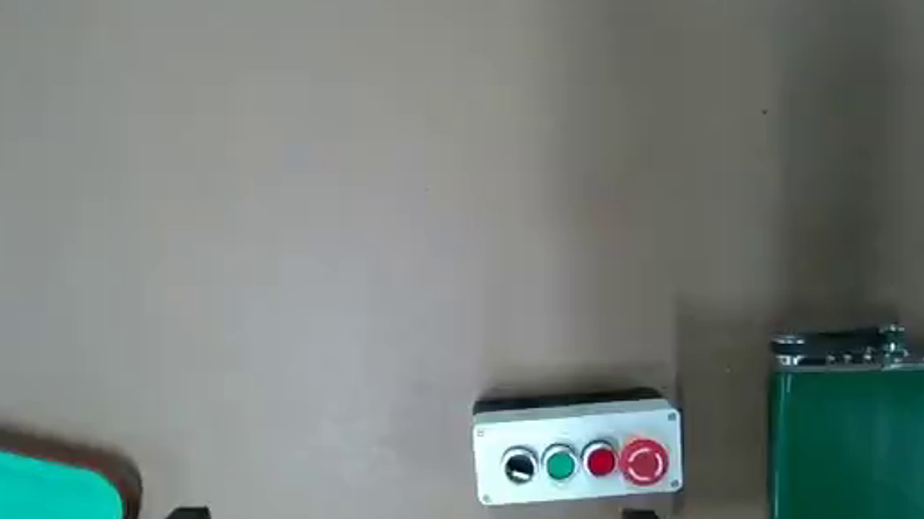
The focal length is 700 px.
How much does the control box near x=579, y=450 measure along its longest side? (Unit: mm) It's about 172 millimeters long.
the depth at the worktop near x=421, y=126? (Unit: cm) I'd estimate 60.7 centimeters.
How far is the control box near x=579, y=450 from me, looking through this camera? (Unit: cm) 57.1 centimeters.
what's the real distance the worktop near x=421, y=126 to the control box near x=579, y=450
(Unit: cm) Estimated: 30.7 centimeters.
